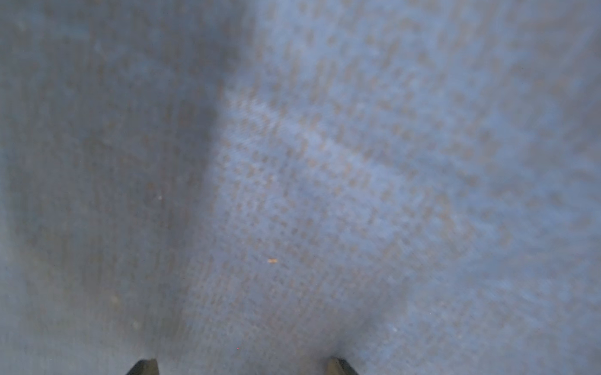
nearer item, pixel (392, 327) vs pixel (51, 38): Pixel (51, 38).
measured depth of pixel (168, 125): 5.7 cm.
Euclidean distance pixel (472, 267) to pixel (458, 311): 1.3 cm.
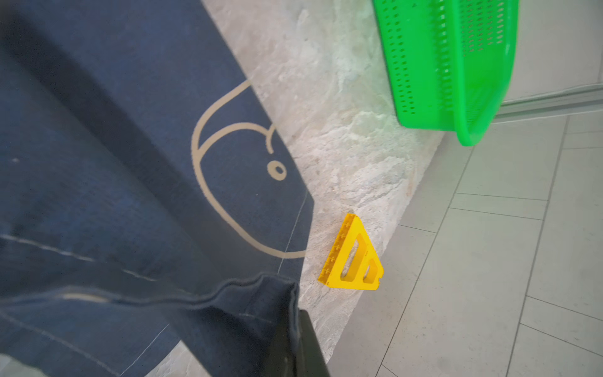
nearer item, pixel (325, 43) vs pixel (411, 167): Pixel (325, 43).
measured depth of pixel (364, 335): 35.5 cm.
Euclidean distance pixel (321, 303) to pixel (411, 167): 28.7 cm.
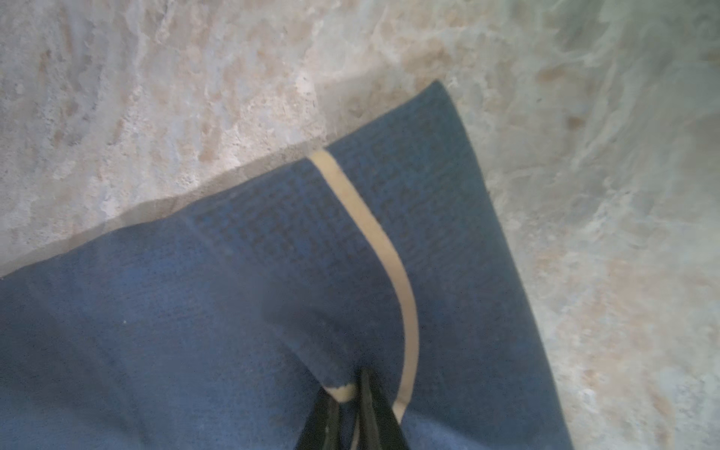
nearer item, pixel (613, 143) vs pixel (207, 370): Pixel (613, 143).
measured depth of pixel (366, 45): 9.9 cm.
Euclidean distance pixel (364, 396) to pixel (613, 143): 11.7 cm.
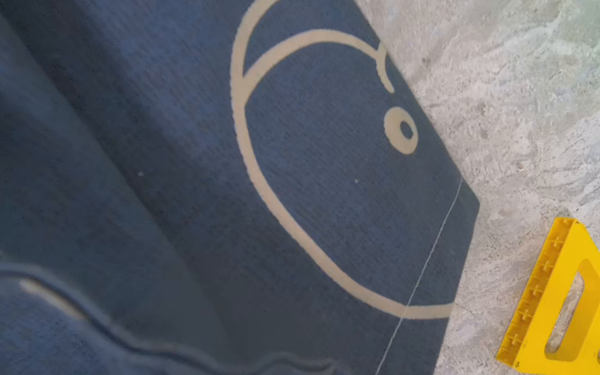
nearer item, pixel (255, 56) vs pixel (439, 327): Pixel (255, 56).
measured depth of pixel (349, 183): 18.3 cm.
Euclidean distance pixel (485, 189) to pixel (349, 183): 9.3 cm.
